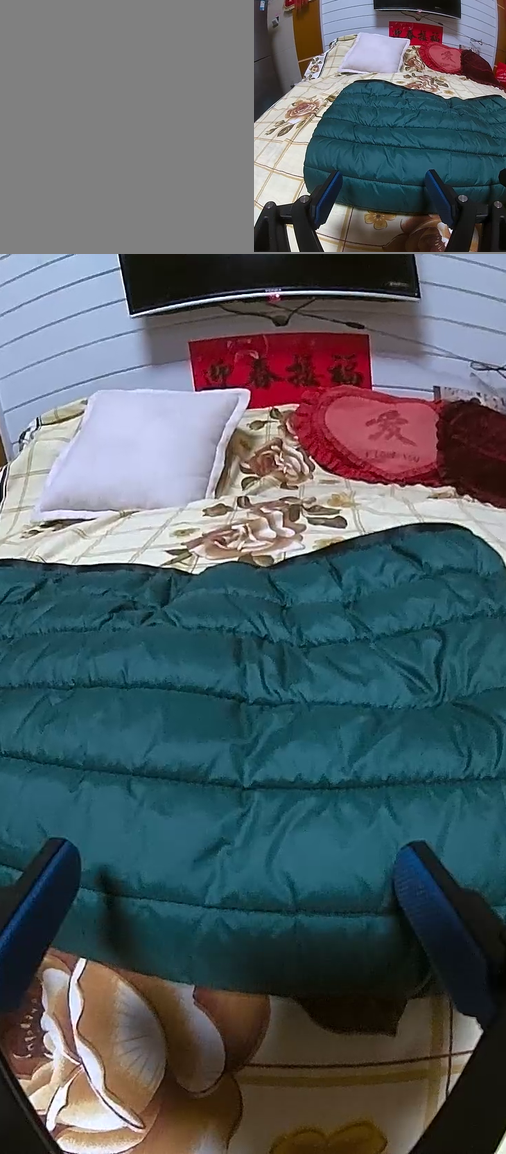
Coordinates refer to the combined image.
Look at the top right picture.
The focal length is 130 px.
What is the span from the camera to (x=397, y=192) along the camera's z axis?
13.4cm

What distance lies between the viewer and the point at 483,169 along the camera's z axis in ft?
0.407

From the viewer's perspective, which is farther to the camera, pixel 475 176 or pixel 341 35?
pixel 341 35

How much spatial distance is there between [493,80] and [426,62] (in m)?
0.666

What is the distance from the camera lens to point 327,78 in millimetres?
758

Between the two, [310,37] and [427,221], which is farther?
[310,37]

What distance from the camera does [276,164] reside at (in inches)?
9.57

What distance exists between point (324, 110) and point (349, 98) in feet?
0.718

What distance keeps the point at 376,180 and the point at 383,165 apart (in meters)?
0.019

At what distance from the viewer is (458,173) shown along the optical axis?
0.412ft

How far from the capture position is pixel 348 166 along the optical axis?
147 millimetres

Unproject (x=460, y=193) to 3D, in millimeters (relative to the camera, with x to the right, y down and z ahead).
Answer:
(92, 75, 119)

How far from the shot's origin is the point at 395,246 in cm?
12.3

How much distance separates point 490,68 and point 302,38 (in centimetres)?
193.5

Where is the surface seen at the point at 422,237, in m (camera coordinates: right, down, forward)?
(0.057, 0.153, 0.130)

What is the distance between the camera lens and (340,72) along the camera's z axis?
32.41 inches

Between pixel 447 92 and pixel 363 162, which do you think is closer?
pixel 363 162
